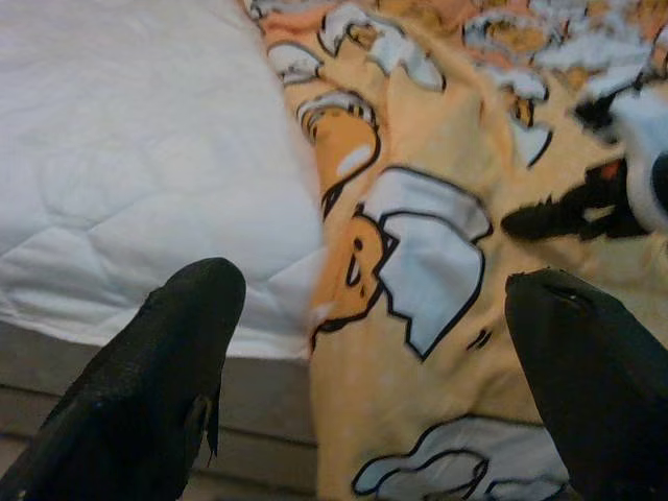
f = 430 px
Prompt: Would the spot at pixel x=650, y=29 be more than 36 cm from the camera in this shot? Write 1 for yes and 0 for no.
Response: 1

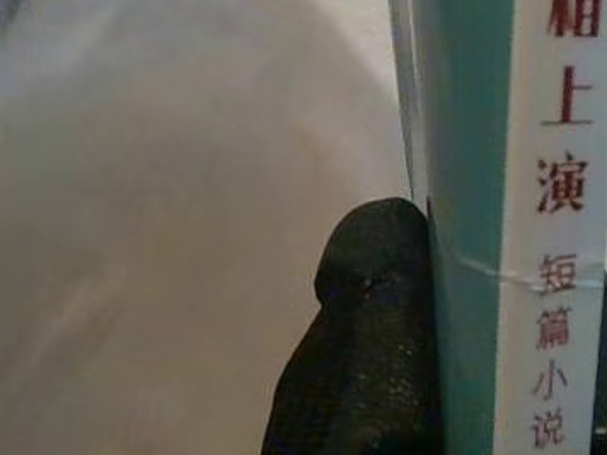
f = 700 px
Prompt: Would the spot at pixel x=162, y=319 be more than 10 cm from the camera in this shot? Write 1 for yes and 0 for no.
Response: 1

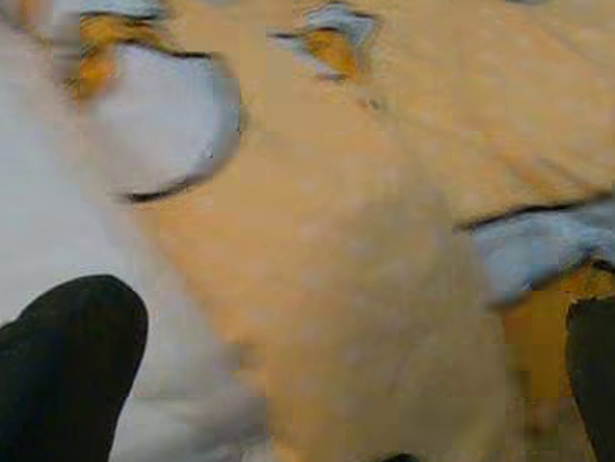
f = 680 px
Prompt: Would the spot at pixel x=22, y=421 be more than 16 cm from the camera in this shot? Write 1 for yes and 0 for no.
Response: 0

